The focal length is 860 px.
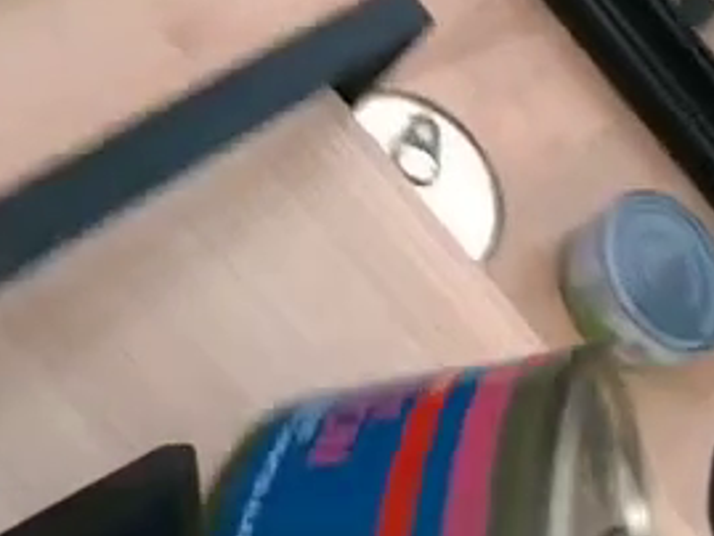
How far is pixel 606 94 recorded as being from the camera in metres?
0.513

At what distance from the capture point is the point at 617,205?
0.431 meters

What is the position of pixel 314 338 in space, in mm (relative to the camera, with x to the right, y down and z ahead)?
(-9, 14, 173)

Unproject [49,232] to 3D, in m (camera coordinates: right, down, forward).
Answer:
(-0.044, -0.005, 0.124)

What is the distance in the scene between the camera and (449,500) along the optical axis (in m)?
0.086

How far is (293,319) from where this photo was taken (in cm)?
17.3

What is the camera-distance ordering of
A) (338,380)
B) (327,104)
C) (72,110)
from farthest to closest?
(72,110) > (327,104) > (338,380)

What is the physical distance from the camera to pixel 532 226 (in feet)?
1.422

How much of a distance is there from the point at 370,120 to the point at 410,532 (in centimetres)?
33.6

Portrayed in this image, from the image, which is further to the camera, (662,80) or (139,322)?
(662,80)

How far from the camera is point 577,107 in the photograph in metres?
0.493

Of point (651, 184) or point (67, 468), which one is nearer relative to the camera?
point (67, 468)

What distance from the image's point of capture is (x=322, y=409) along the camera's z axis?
0.109 m

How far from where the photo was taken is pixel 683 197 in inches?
19.97

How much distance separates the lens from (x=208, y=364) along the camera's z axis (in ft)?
0.527

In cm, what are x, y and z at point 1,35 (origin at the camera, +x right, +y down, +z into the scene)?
(-13.8, -8.9, 34.2)

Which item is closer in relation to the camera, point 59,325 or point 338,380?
point 59,325

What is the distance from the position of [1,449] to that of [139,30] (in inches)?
10.63

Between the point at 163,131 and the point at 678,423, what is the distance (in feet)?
1.164

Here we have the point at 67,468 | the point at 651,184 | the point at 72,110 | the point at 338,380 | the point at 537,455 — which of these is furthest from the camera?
the point at 651,184

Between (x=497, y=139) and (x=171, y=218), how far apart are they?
0.996ft

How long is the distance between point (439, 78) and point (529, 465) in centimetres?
38.1

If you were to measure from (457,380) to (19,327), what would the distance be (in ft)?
0.275
